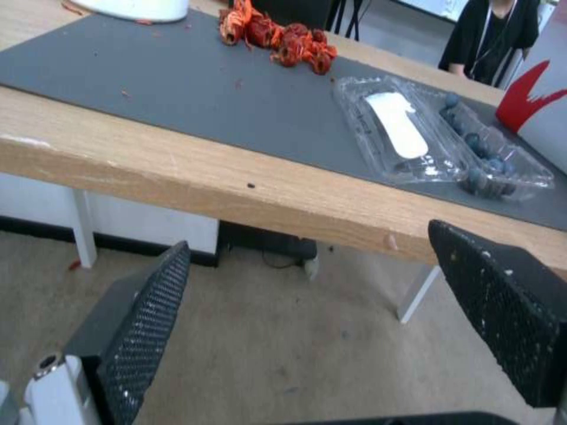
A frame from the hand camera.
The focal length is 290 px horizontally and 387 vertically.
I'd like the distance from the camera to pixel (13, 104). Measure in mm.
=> 220 millimeters
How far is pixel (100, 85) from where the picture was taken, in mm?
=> 270 millimeters
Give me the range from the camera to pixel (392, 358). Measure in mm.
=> 1109 millimeters
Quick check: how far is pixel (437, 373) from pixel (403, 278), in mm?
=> 376 millimeters
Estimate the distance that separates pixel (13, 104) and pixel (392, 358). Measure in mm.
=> 1190 millimeters
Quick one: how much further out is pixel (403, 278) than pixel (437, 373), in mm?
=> 295 millimeters
